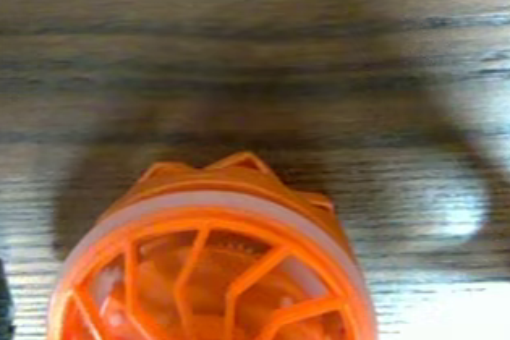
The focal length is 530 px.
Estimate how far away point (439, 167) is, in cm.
9.7
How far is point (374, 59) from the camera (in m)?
0.093
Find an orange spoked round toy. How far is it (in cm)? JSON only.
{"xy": [209, 298], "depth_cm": 7.6}
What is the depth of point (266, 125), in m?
0.097
